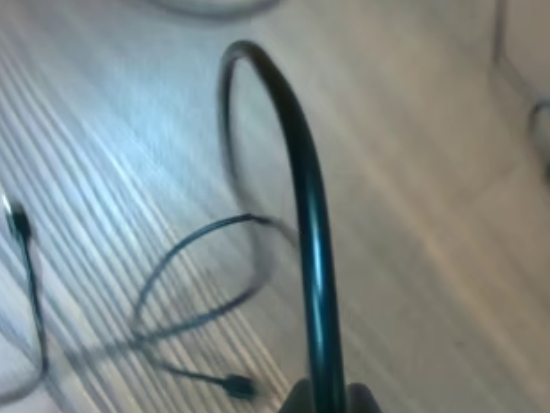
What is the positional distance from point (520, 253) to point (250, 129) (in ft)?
0.680

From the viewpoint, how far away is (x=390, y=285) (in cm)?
37.6

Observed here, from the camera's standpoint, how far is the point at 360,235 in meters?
0.381

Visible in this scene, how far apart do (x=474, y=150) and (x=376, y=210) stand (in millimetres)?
89

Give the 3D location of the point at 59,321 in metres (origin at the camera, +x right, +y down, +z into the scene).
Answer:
(-0.124, 0.067, 0.350)

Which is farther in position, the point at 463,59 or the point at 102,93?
the point at 463,59

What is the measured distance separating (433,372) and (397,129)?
16.8cm

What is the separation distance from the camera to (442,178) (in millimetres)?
397

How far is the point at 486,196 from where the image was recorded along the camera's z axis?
398 mm

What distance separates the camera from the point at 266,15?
1.347 ft

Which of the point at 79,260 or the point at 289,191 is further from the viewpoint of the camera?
the point at 289,191

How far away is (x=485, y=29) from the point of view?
430mm

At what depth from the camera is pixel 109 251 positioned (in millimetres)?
362

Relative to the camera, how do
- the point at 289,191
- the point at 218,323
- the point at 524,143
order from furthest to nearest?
the point at 524,143, the point at 289,191, the point at 218,323

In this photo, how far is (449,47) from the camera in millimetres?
422

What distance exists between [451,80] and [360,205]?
12.1 centimetres

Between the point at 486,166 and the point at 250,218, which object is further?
the point at 486,166

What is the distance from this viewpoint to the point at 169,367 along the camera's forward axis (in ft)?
1.150

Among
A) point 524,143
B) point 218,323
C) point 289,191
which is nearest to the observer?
point 218,323

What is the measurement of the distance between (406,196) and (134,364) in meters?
0.204

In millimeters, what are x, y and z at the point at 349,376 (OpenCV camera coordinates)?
(47, 107, 360)

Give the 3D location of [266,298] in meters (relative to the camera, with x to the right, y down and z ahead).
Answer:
(-0.005, 0.058, 0.365)

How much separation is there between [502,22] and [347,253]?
8.83 inches
